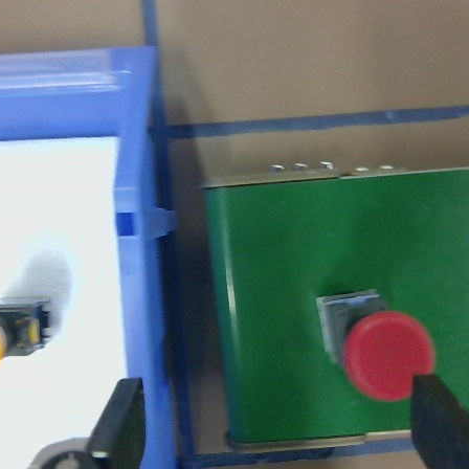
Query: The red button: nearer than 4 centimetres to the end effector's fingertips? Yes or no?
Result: no
